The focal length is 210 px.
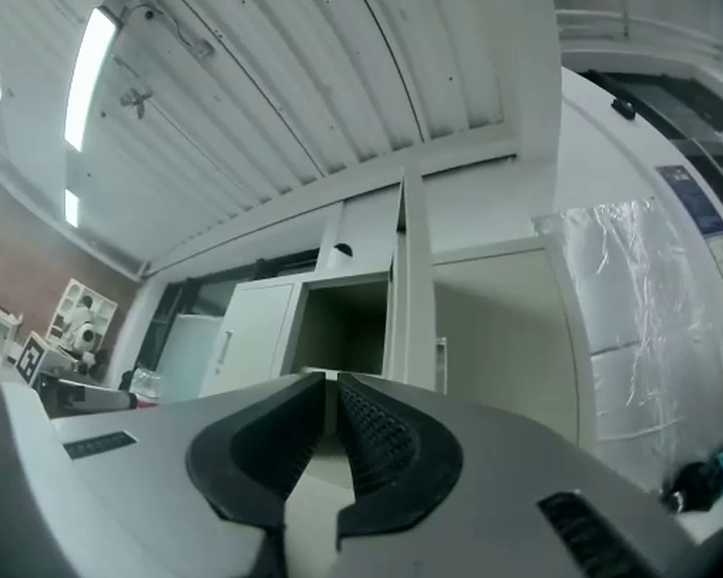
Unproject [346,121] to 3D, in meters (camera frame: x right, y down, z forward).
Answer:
(-0.066, -0.999, 1.067)

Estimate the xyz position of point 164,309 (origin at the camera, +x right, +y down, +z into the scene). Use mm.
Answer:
(-3200, 421, 2693)

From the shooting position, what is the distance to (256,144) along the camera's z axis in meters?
1.18

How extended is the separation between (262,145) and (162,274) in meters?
3.21

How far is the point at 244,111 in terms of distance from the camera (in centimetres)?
95.4

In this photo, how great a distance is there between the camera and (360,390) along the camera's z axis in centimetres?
9.4

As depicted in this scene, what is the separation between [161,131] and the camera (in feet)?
3.11

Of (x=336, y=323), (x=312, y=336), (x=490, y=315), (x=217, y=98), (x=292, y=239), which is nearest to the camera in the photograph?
(x=490, y=315)

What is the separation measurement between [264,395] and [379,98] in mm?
1389

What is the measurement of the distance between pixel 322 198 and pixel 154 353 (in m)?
3.28

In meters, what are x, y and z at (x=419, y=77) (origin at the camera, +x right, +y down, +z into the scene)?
(0.338, -1.075, 0.810)

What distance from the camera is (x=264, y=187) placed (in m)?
1.53

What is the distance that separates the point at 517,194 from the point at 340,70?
1.10 m

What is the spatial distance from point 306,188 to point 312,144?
0.36 meters

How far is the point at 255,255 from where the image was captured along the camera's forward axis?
1.94 meters

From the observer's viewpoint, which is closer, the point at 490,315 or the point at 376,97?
the point at 490,315

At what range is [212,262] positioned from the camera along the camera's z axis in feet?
7.10

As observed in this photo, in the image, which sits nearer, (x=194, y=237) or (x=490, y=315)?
(x=490, y=315)

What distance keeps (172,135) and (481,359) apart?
84.02 inches

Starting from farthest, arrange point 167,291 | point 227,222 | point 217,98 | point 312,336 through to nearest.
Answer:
point 167,291 → point 227,222 → point 217,98 → point 312,336

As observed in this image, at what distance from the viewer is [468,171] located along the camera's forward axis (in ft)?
3.54

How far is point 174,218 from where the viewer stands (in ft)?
6.20

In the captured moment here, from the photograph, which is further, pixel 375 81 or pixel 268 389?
pixel 375 81
